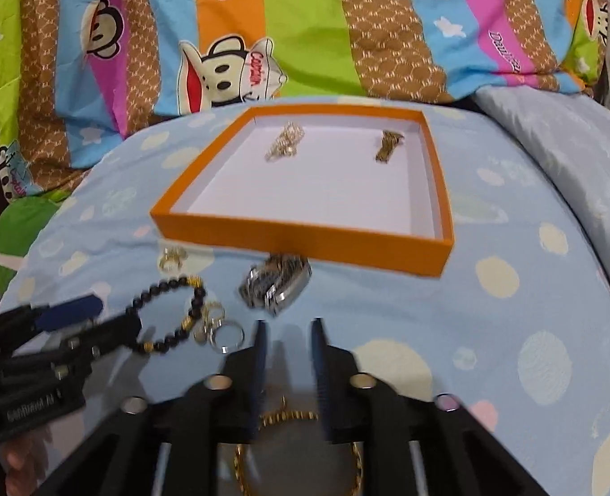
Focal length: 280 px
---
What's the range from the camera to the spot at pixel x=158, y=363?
5.6 inches
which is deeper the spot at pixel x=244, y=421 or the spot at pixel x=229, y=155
the spot at pixel x=229, y=155
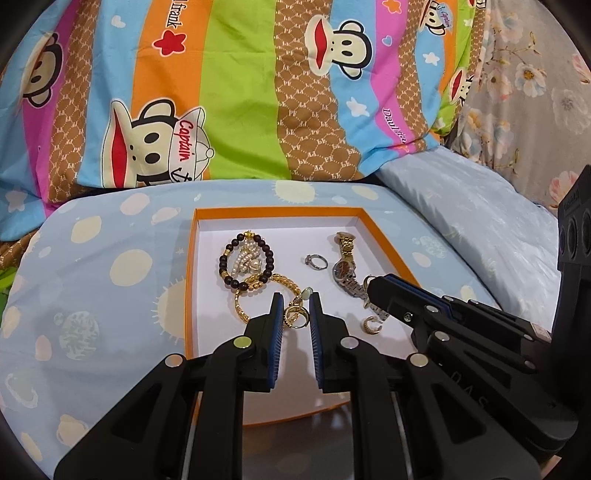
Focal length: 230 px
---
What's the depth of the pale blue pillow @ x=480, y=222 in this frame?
13.5 inches
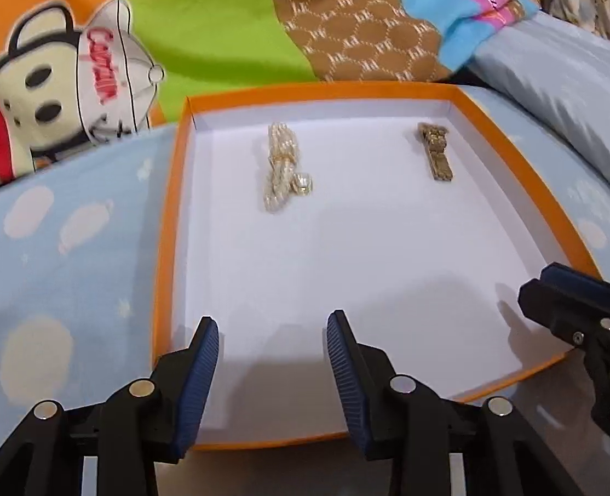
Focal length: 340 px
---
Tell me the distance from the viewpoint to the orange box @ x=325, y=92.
8.7 inches
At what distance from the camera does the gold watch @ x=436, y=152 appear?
8.3 inches
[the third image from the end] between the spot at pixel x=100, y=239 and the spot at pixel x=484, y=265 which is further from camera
the spot at pixel x=100, y=239
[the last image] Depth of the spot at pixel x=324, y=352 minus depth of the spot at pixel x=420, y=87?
-3.7 inches
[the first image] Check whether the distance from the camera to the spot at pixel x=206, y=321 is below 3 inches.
no
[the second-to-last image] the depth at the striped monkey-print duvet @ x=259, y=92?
14.1 inches
